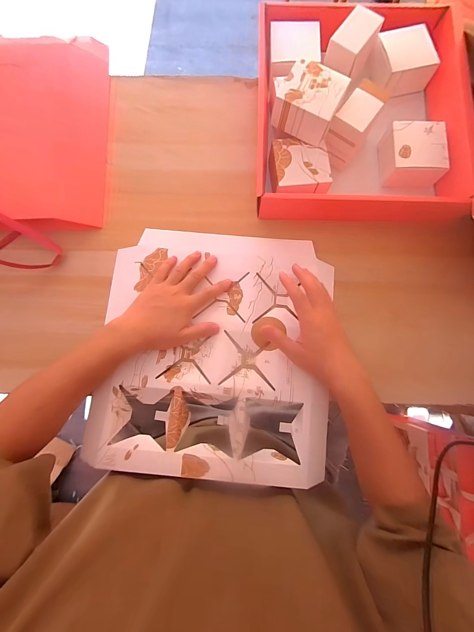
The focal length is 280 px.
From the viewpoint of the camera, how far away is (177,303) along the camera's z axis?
42.3 centimetres

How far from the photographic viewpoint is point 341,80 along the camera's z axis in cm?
40.6

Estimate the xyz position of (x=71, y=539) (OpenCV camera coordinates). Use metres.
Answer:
(-0.168, 0.227, 0.284)

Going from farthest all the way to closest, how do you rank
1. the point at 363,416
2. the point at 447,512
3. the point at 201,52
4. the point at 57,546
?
1. the point at 201,52
2. the point at 447,512
3. the point at 363,416
4. the point at 57,546

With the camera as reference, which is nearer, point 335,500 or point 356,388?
point 356,388

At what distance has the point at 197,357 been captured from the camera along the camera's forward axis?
1.471 feet

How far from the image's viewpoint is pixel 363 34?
442mm

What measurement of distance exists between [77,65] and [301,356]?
26.45 inches

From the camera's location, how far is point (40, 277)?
1.561 ft

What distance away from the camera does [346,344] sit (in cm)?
38.9

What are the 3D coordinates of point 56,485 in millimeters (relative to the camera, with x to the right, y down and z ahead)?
(-685, 645, 1061)

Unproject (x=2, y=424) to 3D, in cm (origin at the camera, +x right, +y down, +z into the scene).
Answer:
(-29.3, 13.5, 35.0)

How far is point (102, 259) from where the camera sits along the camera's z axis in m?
0.516

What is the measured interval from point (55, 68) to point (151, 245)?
38.5cm

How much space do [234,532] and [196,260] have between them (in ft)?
1.234

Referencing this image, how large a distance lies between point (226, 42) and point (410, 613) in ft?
6.771

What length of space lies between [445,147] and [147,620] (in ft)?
2.239

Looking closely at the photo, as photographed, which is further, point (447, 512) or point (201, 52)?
point (201, 52)

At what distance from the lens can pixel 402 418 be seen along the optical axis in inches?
43.85

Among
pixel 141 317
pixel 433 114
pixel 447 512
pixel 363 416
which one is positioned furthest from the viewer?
pixel 447 512

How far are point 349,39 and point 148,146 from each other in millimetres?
375

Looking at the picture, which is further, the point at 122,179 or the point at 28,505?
the point at 122,179

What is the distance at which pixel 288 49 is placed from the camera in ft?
1.595
